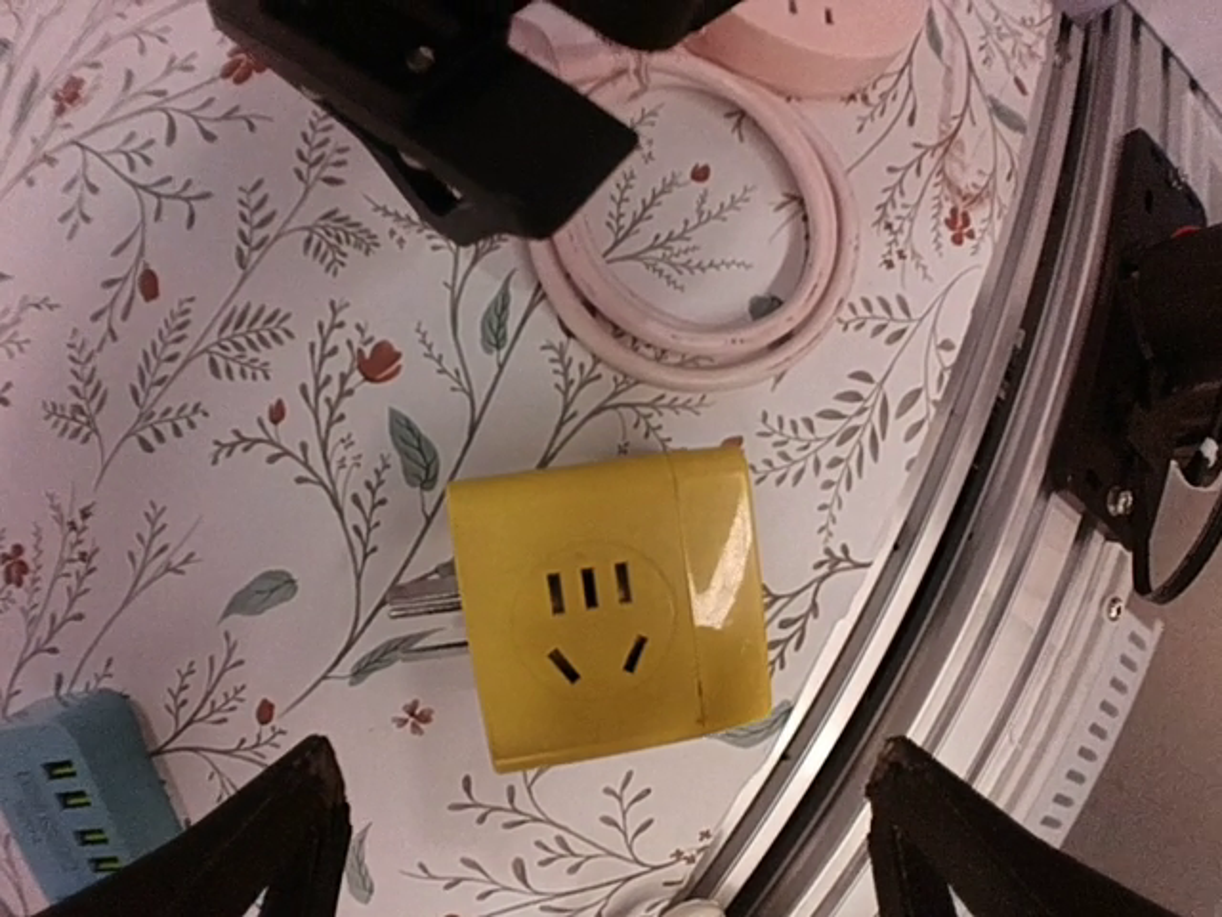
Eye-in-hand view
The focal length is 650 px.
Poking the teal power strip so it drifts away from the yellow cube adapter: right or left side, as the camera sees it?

Right.

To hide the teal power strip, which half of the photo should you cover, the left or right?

Left.

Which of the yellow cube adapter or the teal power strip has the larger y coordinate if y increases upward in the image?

The yellow cube adapter.

